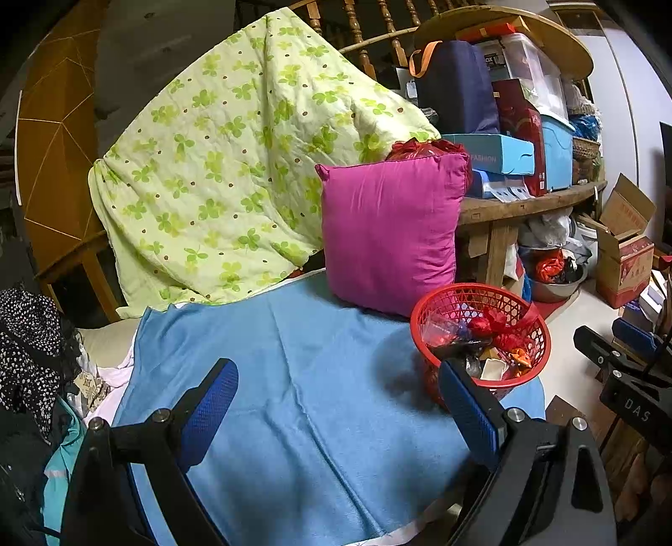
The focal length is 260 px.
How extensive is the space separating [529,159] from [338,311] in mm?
755

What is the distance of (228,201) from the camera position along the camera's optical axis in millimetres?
1028

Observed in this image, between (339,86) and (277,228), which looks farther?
(277,228)

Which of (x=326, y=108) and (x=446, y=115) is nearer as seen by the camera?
(x=446, y=115)

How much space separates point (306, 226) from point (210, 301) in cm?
48.4

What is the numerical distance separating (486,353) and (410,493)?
248mm

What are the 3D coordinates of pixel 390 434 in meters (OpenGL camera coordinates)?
(0.087, -0.252, -0.342)

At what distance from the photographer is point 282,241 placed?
1.053 metres

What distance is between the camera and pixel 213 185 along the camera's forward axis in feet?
3.245

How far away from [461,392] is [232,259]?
102.6 cm

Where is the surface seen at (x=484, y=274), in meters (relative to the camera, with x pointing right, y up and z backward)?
(0.438, 0.003, -0.674)

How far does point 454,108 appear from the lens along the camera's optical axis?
61.8 centimetres

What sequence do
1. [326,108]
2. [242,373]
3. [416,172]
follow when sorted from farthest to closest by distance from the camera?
1. [326,108]
2. [242,373]
3. [416,172]

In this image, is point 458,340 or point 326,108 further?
point 326,108

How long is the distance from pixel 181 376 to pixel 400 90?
5.069 ft

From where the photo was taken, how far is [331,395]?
1.419ft

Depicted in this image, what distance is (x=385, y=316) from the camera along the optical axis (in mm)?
620

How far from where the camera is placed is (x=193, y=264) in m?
0.914

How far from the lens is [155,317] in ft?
2.253

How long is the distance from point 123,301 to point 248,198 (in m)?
0.785

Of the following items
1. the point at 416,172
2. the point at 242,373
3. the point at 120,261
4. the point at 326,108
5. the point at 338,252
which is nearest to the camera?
the point at 416,172

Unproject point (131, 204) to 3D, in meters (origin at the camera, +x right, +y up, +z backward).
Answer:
(-0.901, 0.320, -0.849)

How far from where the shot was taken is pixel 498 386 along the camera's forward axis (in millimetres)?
246
